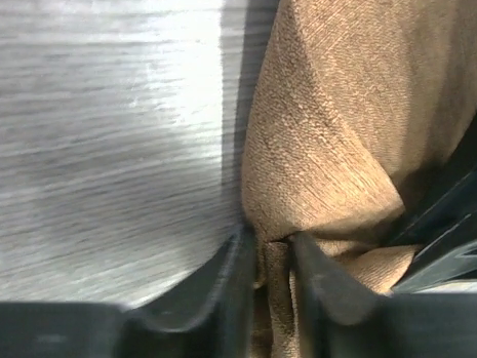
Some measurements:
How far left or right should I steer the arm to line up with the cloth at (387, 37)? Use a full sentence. Taken left-right from the claw, the cloth at (387, 37) is located 44 millimeters right.
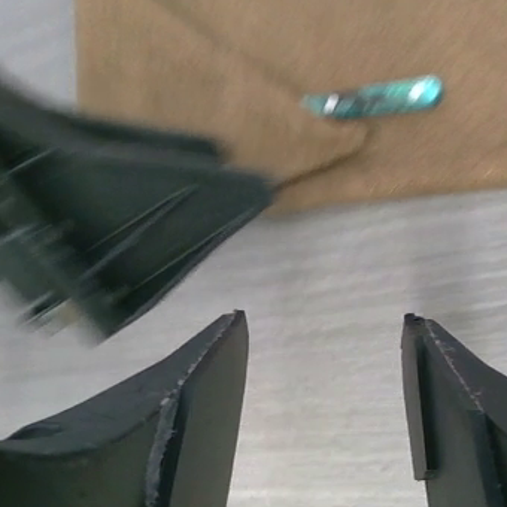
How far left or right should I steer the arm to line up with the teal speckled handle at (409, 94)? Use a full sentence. Taken left-right from the claw, the teal speckled handle at (409, 94) is located 38 millimeters right.
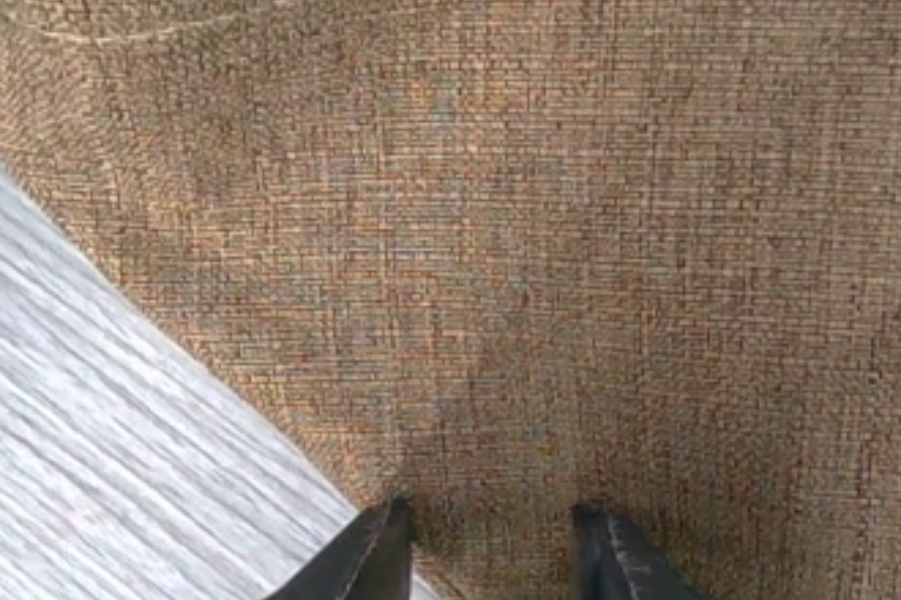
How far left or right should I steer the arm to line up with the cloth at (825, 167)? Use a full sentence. Taken left-right from the claw, the cloth at (825, 167) is located 41 millimeters right.
